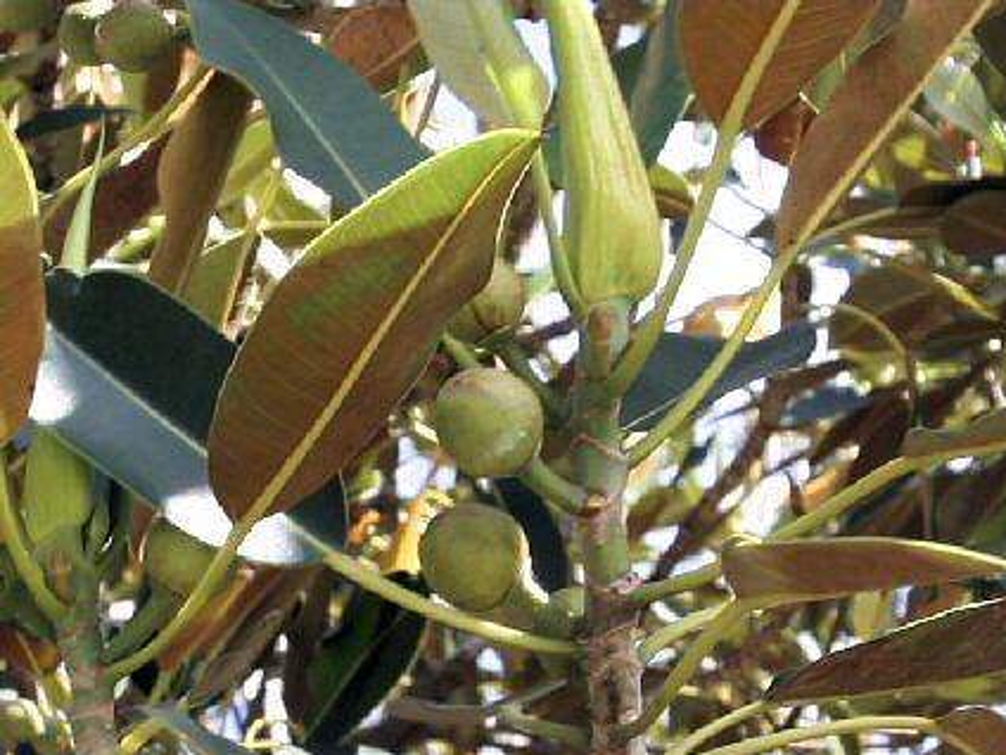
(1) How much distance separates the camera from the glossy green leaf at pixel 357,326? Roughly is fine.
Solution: About 58 cm
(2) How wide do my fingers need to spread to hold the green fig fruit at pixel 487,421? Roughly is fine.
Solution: About 2 cm
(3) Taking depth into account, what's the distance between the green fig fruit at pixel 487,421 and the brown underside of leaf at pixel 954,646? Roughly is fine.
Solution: About 11 cm
